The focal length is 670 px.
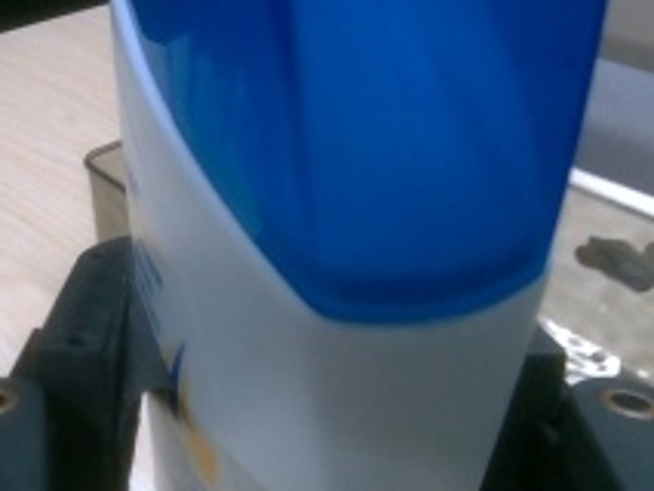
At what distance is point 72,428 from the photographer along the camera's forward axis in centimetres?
6.8

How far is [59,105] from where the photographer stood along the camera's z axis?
489 mm

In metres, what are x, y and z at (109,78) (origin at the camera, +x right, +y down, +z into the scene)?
(-0.182, -0.141, 0.536)

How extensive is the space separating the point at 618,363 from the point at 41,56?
1.618 ft

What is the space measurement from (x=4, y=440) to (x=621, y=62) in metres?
1.717

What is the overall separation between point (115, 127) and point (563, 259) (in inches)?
12.18

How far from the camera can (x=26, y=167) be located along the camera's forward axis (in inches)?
16.45

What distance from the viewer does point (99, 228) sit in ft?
1.012

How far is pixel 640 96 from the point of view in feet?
7.552

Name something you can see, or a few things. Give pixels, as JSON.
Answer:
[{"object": "bottle", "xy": [354, 274]}]

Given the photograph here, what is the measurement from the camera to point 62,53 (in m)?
0.563

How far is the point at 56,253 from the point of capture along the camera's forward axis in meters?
0.355

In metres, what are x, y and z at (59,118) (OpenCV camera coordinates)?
(-0.200, -0.096, 0.475)

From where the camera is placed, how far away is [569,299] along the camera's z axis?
1.168 feet
